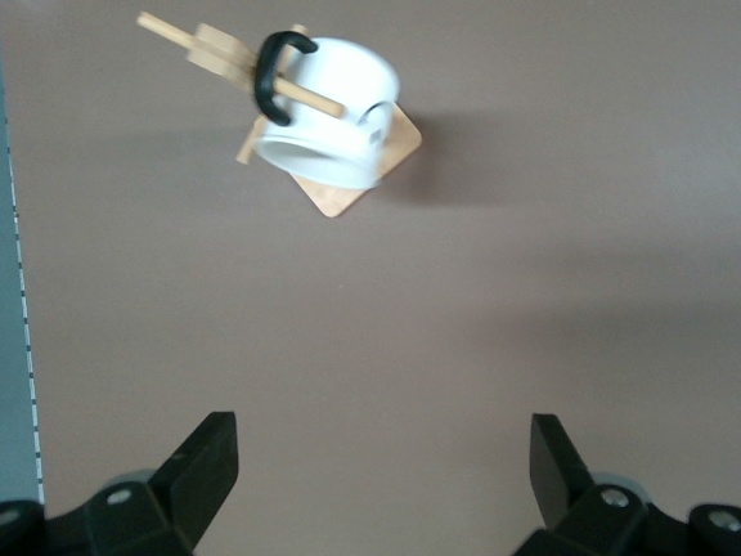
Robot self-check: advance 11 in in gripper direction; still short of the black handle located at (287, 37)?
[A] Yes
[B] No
[B]
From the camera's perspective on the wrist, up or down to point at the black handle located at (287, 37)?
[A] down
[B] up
[B]
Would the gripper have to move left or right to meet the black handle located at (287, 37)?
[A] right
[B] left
[B]
